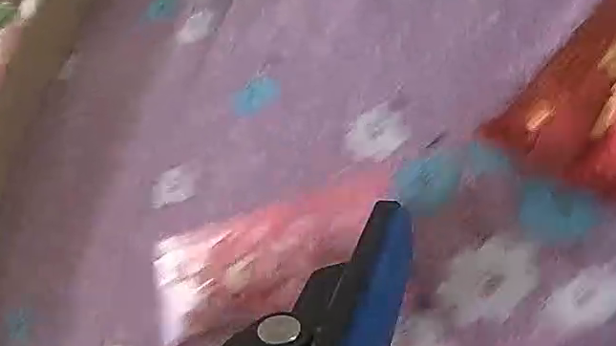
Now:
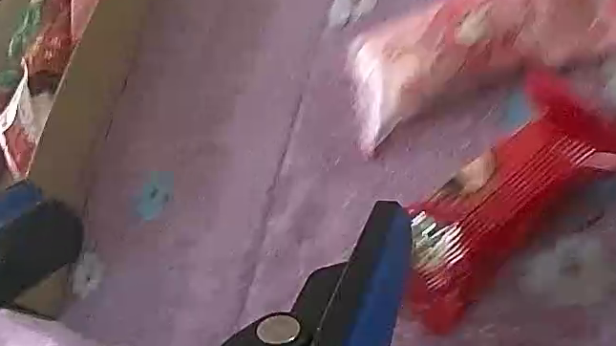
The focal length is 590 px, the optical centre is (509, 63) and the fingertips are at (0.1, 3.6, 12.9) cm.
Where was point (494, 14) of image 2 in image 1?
[256, 267]
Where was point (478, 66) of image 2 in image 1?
[243, 308]
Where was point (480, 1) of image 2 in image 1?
[250, 245]
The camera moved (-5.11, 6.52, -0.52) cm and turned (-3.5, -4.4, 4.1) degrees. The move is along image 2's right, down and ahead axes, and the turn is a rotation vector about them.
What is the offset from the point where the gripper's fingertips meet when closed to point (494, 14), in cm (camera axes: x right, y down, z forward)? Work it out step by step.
In image 1: (256, 267)
Lens distortion: too large to triangulate
Estimated depth: about 16.4 cm
Right of the camera = (x - centre x) * depth / focal length = (494 - 509) * 16.4 / 590 = -0.4 cm
Down from the camera = (y - centre y) * depth / focal length = (14 - 63) * 16.4 / 590 = -1.4 cm
Offset = (right, down, depth) - fingertips = (-0.4, -1.4, 16.4) - (0.1, 3.6, 12.9) = (-0.5, -5.0, 3.5) cm
Between the fingers? no
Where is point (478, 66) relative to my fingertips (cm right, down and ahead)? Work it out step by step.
In image 1: (243, 308)
Lens distortion: too large to triangulate
Estimated depth: about 16.5 cm
Right of the camera = (x - centre x) * depth / focal length = (478 - 509) * 16.5 / 590 = -0.9 cm
Down from the camera = (y - centre y) * depth / focal length = (66 - 63) * 16.5 / 590 = 0.1 cm
Offset = (right, down, depth) - fingertips = (-0.9, 0.1, 16.5) - (0.1, 3.6, 12.9) = (-1.0, -3.5, 3.6) cm
Between the fingers? no
